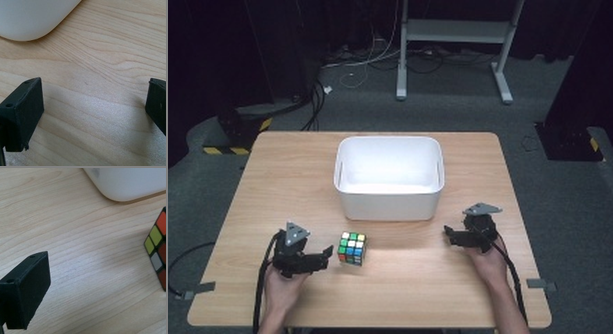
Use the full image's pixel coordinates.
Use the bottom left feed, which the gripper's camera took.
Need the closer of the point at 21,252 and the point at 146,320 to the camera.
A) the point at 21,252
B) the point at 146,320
B) the point at 146,320
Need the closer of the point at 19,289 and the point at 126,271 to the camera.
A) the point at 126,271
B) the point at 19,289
B) the point at 19,289
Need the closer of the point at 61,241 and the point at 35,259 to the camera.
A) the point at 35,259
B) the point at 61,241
A) the point at 35,259
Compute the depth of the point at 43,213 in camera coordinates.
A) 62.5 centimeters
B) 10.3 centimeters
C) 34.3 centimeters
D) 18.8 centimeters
D) 18.8 centimeters
